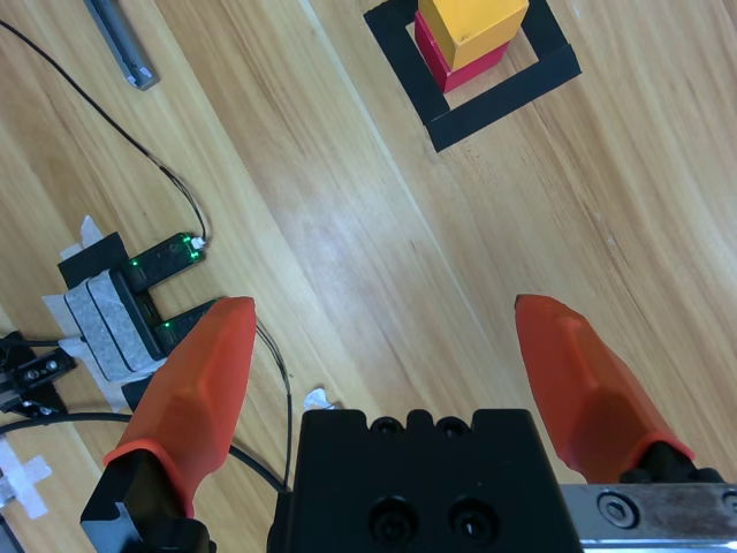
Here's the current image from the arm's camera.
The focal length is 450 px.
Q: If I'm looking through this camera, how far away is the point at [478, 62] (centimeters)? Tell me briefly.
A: The point at [478, 62] sits 26.1 centimeters from the camera.
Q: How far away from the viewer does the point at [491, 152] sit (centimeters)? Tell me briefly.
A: From the viewpoint of this photo, the point at [491, 152] is 29.6 centimeters away.
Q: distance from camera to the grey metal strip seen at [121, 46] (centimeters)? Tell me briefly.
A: The depth of the grey metal strip seen at [121, 46] is 29.9 centimeters.
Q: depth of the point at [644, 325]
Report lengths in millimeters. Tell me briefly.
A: The point at [644, 325] sits 299 millimeters from the camera.
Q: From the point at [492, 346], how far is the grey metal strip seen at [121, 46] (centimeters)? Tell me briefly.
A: Straight-line distance, the point at [492, 346] to the grey metal strip seen at [121, 46]: 32.2 centimeters.
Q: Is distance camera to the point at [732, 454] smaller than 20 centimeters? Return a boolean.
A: false
